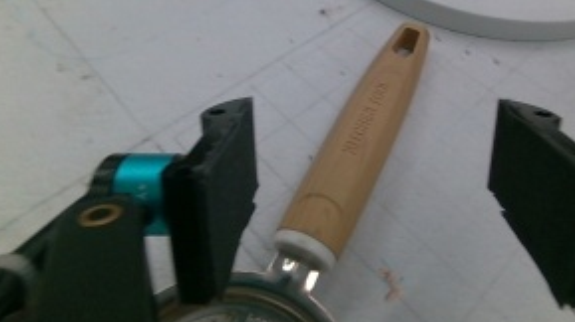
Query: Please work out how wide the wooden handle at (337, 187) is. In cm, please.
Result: It measures about 2.1 cm.
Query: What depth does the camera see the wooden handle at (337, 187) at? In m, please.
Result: Roughly 0.137 m from the viewpoint.
